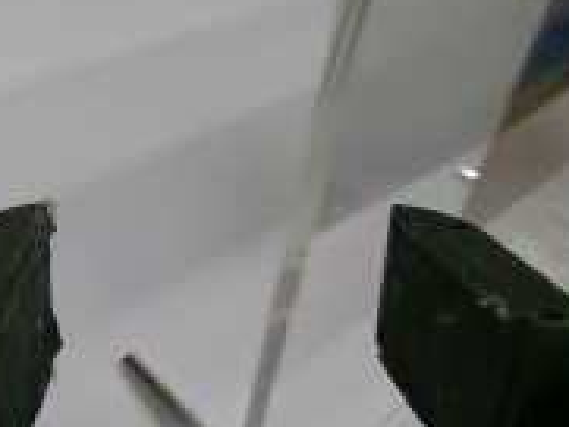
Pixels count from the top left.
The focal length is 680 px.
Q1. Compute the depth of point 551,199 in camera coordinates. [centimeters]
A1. 38.6 cm

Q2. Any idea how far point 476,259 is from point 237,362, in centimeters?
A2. 16.1 cm

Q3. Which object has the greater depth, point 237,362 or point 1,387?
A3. Point 237,362

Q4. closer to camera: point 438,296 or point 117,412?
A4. Point 438,296

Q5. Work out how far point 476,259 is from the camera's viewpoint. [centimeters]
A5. 9.4 cm

